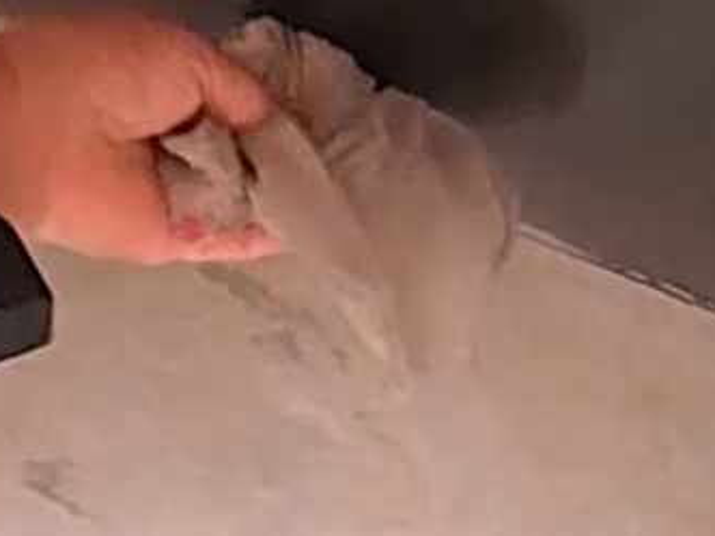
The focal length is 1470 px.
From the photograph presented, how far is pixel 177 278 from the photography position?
63.7 cm

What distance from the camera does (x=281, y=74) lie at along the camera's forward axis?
1.636 feet

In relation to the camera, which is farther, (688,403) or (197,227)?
(688,403)

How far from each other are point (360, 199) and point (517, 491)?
187 millimetres

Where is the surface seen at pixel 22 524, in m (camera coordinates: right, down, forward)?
(-0.138, 0.106, 0.622)

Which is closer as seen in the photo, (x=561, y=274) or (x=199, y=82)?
(x=199, y=82)

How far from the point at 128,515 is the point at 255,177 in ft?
0.700

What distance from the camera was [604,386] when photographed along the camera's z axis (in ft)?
2.036

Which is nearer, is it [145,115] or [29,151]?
[29,151]

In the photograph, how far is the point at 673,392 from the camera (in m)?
0.621

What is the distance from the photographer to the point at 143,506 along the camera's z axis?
0.621 metres

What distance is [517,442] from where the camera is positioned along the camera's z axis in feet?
2.019

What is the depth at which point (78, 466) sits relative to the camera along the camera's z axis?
62.6 cm

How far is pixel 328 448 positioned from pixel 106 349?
0.339 feet

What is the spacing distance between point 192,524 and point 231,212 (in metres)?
0.200

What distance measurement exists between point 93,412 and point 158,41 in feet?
0.766

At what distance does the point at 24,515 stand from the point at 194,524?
0.231 ft

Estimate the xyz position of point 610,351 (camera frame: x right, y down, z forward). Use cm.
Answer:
(10.8, 3.6, 62.2)

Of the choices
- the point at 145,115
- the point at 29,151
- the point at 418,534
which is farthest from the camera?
the point at 418,534

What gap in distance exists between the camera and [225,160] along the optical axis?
459mm

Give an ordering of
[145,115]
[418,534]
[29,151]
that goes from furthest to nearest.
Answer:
[418,534] → [145,115] → [29,151]

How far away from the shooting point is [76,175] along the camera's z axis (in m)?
0.424

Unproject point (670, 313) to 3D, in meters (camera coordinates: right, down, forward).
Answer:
(0.134, 0.020, 0.624)
